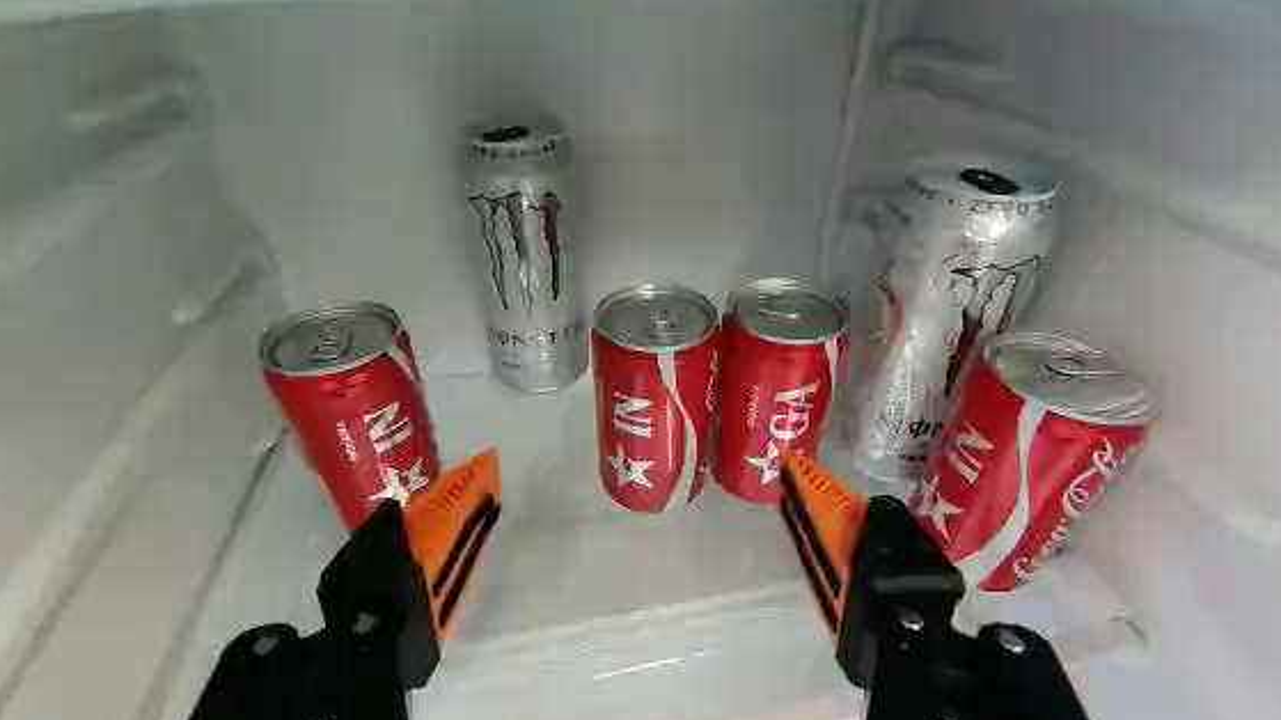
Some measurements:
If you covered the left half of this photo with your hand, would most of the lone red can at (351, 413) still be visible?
No.
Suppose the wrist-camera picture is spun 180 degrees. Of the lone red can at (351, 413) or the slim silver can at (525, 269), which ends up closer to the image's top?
The lone red can.
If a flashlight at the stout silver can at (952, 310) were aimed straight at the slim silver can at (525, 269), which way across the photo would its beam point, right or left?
Left.
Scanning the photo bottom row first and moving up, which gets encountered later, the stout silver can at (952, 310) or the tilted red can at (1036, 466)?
The stout silver can.
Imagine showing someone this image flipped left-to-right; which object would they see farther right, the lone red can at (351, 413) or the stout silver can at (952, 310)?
The lone red can.
